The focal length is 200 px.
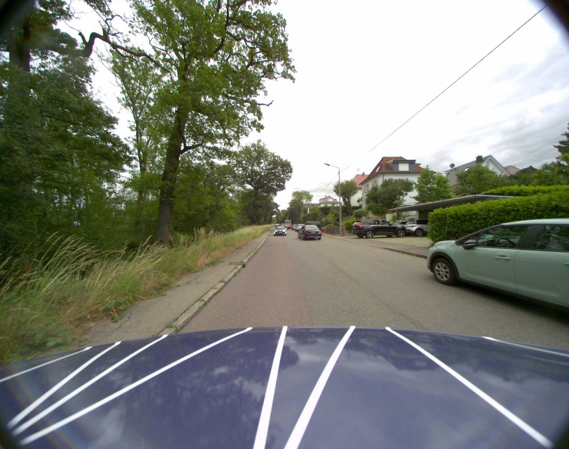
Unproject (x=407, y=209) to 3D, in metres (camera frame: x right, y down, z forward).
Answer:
(13.25, -1.81, 21.68)

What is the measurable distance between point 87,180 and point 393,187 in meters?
30.9

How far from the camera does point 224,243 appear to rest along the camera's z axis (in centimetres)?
1168

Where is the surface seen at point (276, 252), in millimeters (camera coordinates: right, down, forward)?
(-574, 1583, 12277)

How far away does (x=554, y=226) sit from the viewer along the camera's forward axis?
5281 mm

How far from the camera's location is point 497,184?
27.6 meters

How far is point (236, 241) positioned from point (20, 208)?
10.1m

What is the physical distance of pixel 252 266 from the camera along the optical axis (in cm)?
832

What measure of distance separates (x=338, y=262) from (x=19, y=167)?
29.9ft

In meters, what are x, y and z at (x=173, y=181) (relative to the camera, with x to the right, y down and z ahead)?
(-6.40, -2.58, 11.38)

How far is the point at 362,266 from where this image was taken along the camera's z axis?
7803 mm

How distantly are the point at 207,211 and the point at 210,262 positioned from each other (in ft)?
42.4

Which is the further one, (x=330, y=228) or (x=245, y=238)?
(x=330, y=228)

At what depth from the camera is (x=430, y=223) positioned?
32.2 feet

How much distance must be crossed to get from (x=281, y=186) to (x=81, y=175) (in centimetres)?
3737

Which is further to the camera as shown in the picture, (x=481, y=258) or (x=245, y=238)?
(x=245, y=238)

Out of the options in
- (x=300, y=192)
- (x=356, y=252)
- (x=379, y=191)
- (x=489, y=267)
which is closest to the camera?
(x=489, y=267)

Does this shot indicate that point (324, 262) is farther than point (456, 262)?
Yes

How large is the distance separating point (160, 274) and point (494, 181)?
40946mm

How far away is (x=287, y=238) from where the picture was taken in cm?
2382

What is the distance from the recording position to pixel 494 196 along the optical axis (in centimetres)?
1513

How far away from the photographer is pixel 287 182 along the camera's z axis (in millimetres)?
47609

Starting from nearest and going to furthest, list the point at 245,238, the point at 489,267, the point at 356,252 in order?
the point at 489,267, the point at 356,252, the point at 245,238
